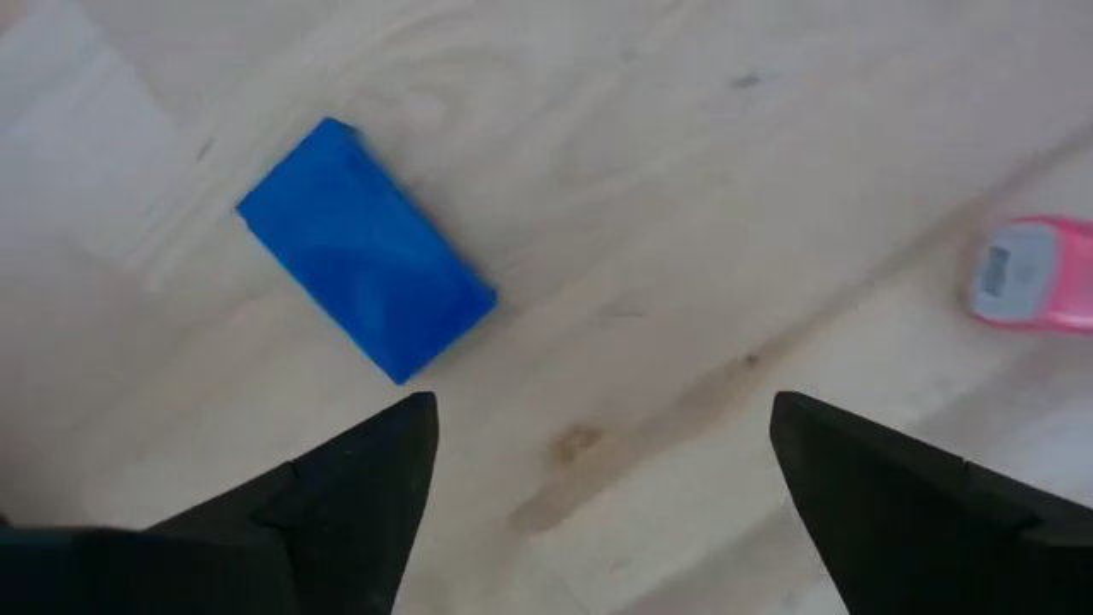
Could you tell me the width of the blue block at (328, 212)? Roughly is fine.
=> approx. 0.03 m
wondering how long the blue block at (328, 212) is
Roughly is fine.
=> approx. 0.06 m
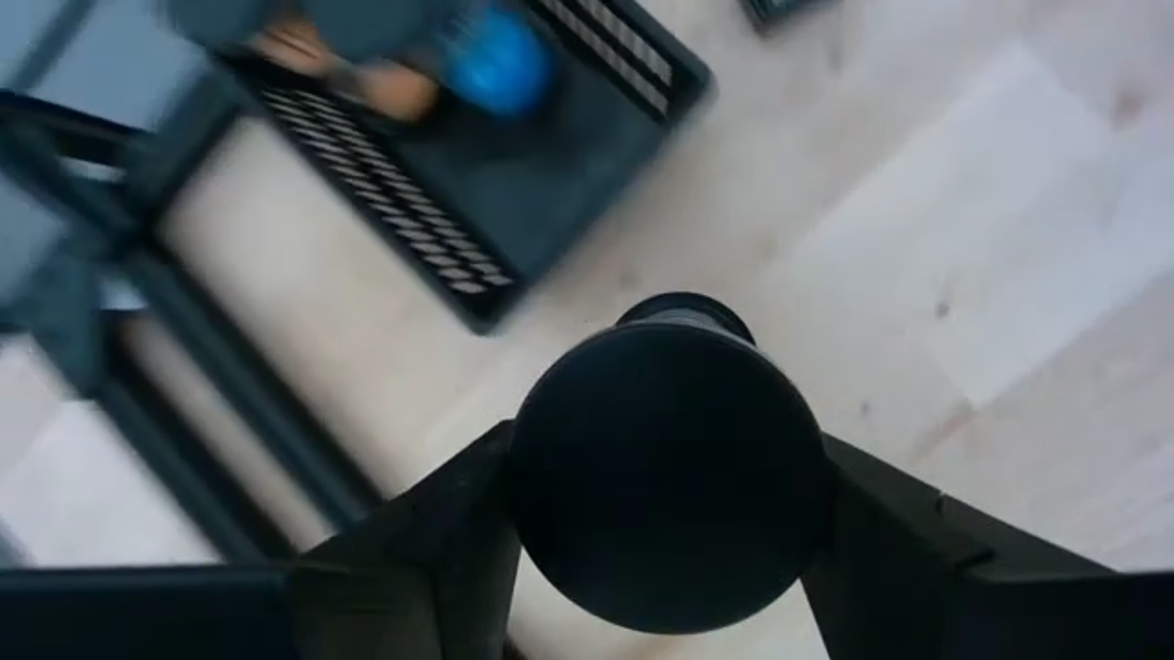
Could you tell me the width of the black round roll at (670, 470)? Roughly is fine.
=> approx. 0.04 m
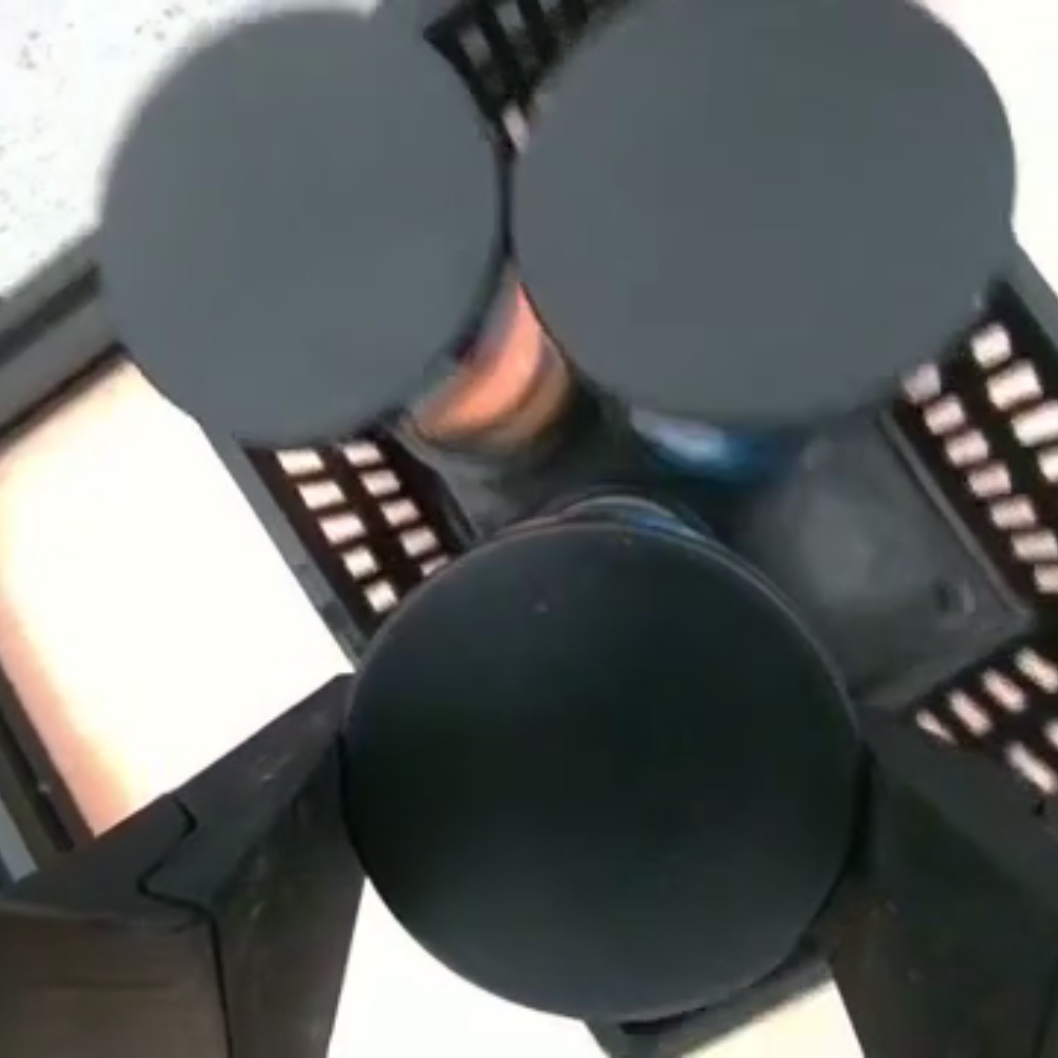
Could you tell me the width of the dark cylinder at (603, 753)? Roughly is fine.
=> approx. 0.04 m
